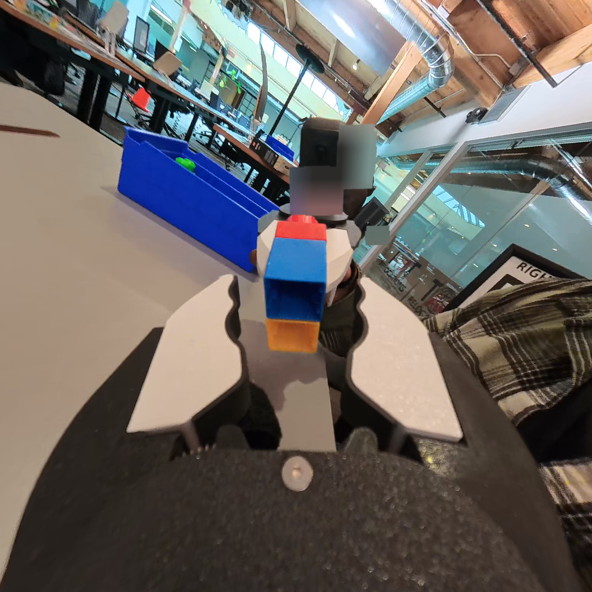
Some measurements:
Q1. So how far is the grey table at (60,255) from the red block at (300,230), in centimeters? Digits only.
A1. 27.1

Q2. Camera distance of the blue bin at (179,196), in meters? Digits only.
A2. 0.435

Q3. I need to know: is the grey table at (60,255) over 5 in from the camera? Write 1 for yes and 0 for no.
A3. 1

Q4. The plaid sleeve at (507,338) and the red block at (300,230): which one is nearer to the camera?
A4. red block

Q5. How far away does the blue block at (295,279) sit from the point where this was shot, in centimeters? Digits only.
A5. 12.9

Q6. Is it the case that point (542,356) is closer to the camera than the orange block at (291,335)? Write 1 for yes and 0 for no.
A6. 0

